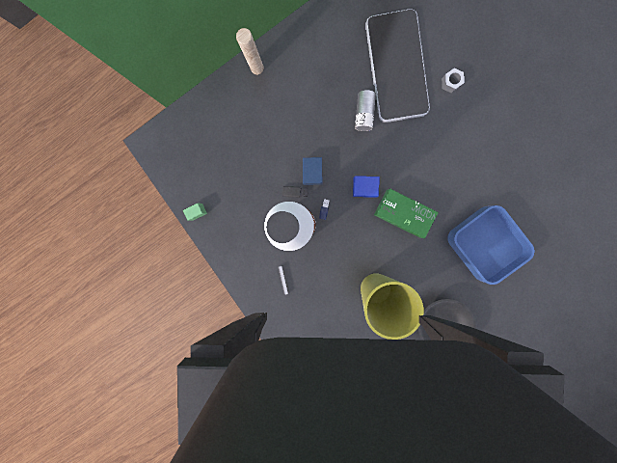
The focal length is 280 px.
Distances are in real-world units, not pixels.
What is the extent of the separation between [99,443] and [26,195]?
1.22 metres

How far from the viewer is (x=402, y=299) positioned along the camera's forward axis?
0.38 m

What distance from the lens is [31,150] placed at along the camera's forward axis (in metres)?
1.28

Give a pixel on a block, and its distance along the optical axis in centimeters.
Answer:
[365, 186], 40.9 centimeters

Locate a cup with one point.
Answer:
(390, 307)

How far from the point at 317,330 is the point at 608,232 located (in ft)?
1.51

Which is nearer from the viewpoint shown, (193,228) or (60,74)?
(193,228)

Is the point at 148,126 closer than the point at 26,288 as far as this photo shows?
Yes

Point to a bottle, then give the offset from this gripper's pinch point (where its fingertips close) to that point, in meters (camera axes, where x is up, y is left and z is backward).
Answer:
(288, 226), offset (0.052, 0.037, -0.106)

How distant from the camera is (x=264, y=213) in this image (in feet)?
1.43

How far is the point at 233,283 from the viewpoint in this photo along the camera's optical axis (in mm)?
443

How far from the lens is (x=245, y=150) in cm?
43.4

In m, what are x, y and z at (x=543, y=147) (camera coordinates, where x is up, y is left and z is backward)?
(0.125, -0.349, -0.413)

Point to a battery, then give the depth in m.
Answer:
(364, 110), 0.398 m

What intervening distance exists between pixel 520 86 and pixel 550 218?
202 millimetres

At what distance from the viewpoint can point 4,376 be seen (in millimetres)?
1334

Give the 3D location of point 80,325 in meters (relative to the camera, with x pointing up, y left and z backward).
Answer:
(-0.442, 1.072, -1.306)

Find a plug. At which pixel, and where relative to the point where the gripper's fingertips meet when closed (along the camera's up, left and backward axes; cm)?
[324, 209], offset (8.0, -0.6, -26.9)

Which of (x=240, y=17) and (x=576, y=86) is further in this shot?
(x=240, y=17)

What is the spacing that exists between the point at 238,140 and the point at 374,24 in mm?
264

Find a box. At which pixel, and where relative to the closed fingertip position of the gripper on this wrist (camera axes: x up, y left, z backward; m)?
(406, 213), offset (0.073, -0.123, -0.251)

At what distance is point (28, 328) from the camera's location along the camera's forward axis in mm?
1319

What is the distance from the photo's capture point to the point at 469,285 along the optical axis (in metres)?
0.43
